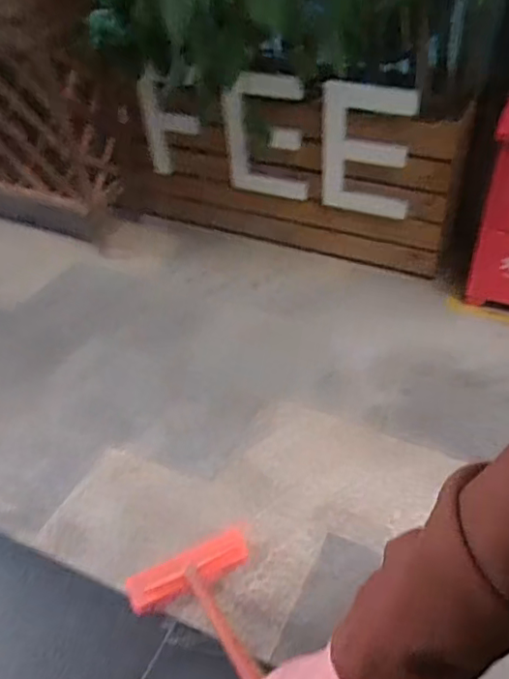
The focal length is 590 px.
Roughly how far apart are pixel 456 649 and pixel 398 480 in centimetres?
99.9

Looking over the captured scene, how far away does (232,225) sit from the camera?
6.449 feet

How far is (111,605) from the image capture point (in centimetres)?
118.3

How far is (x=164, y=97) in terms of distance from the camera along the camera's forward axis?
1681mm

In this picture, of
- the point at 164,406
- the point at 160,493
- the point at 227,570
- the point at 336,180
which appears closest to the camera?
the point at 227,570

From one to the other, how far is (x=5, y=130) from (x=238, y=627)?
5.082 ft

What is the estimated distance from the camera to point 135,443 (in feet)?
4.754

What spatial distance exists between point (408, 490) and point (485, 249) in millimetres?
678

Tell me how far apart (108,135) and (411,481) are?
1.309 metres

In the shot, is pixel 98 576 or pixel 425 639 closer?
pixel 425 639

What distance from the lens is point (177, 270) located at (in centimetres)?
187.2

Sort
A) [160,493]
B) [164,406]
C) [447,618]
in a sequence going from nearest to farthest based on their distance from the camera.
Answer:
[447,618], [160,493], [164,406]

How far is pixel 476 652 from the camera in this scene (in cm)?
34.5

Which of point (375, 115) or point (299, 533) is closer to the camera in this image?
point (299, 533)

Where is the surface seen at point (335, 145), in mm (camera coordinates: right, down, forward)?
(219, -520, 1631)

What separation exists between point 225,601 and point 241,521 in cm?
17.4

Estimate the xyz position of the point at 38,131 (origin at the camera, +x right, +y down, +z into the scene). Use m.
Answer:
(-0.634, -0.608, 1.802)

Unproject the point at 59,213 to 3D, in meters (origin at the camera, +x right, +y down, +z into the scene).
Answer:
(-0.638, -0.409, 1.992)

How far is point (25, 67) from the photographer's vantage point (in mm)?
1661

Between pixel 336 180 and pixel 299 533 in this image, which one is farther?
pixel 336 180

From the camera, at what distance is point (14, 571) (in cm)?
124.9

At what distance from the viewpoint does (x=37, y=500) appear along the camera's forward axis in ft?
4.458

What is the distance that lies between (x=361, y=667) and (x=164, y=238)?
5.939 ft
